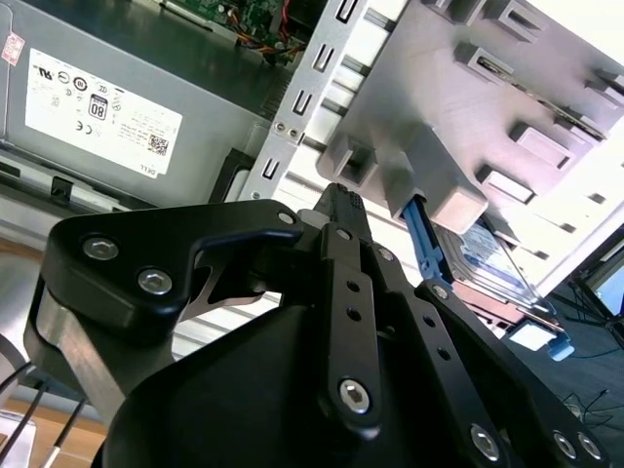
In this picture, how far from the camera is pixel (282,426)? 0.061 m.
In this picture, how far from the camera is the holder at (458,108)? 0.342 m.
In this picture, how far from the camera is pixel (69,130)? 0.207 m.
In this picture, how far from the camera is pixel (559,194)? 0.389 m.
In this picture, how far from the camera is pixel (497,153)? 0.361 m.
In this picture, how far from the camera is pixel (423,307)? 0.100 m.
